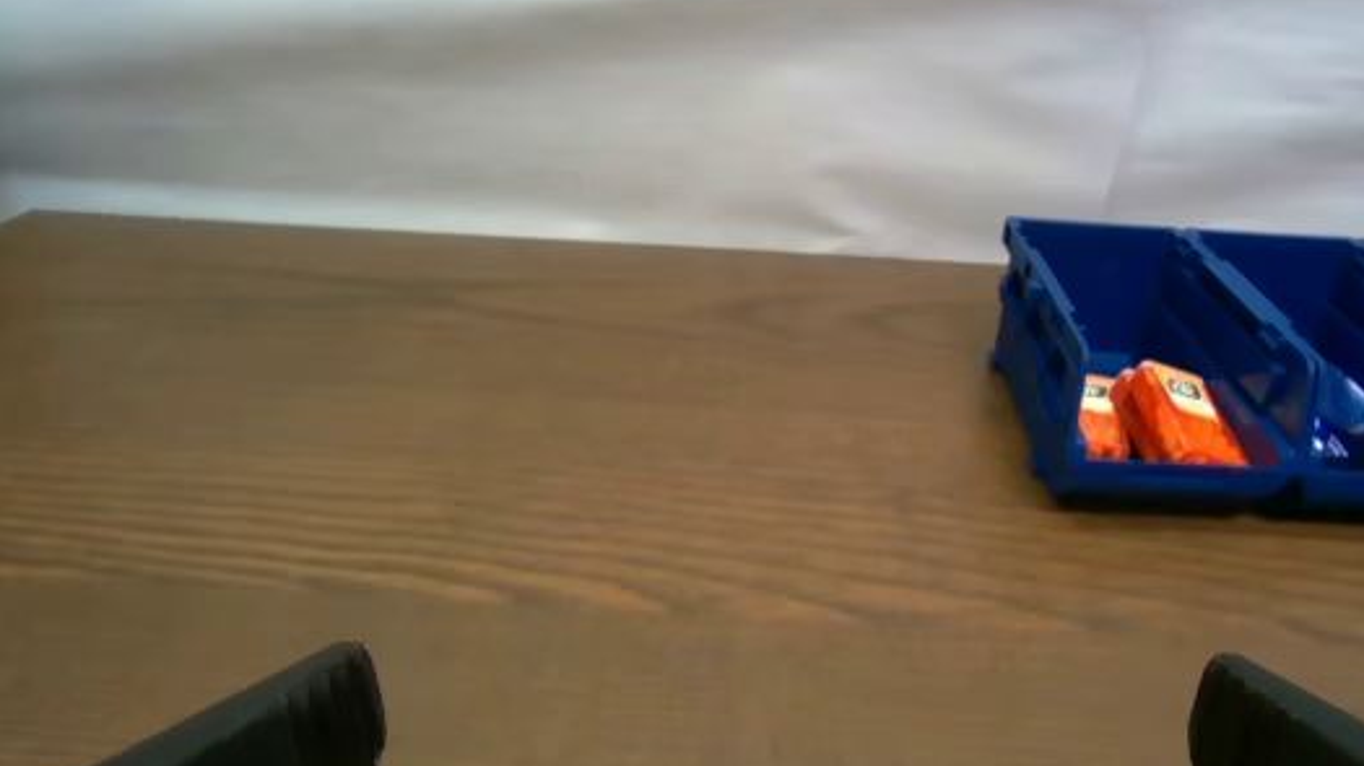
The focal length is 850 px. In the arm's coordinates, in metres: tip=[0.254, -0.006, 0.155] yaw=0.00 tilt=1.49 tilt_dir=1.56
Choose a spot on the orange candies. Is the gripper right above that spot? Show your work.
Orange candies: pixel (1160, 414)
Where the gripper would land: below the image
Error right in the image ≈ 0.167 m
Error up in the image ≈ 0.264 m
Image right, in the arm's axes = (cos(yaw), sin(yaw)) = (cos(0.00), sin(0.00)) = (1.000, 0.000)
Image up, in the arm's axes = (-sin(yaw), cos(yaw)) = (0.000, 1.000)
Move = error right × image right + error up × image up = 0.167 × (1.000, 0.000) + 0.264 × (0.000, 1.000) = (0.167, 0.264) m
Goal = tip + move = (0.254, -0.006) + (0.167, 0.264) = (0.421, 0.258) m
Length of the move = √(0.167² + 0.264²) = 0.312 m
Lined up (within 0.02 m)? 0.312 ≥ 0.02, so no
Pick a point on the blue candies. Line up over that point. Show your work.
Blue candies: pixel (1349, 406)
Where the gripper would land: below the image
Error right in the image ≈ 0.267 m
Error up in the image ≈ 0.289 m
Image right, in the arm's axes = (cos(yaw), sin(yaw)) = (cos(0.00), sin(0.00)) = (1.000, 0.000)
Image up, in the arm's axes = (-sin(yaw), cos(yaw)) = (0.000, 1.000)
Move = error right × image right + error up × image up = 0.267 × (1.000, 0.000) + 0.289 × (0.000, 1.000) = (0.267, 0.289) m
Goal = tip + move = (0.254, -0.006) + (0.267, 0.289) = (0.521, 0.283) m
Length of the move = √(0.267² + 0.289²) = 0.393 m
Lined up already (within 0.02 m)? 0.393 ≥ 0.02, so no
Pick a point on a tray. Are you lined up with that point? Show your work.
Tray: pixel (1035, 351)
Where the gripper would land: below the image
Error right in the image ≈ 0.118 m
Error up in the image ≈ 0.302 m
Image right, in the arm's axes = (cos(yaw), sin(yaw)) = (cos(0.00), sin(0.00)) = (1.000, 0.000)
Image up, in the arm's axes = (-sin(yaw), cos(yaw)) = (0.000, 1.000)
Move = error right × image right + error up × image up = 0.118 × (1.000, 0.000) + 0.302 × (0.000, 1.000) = (0.118, 0.302) m
Goal = tip + move = (0.254, -0.006) + (0.118, 0.302) = (0.372, 0.296) m
Length of the move = √(0.118² + 0.302²) = 0.324 m
Lined up (within 0.02 m)? 0.324 ≥ 0.02, so no
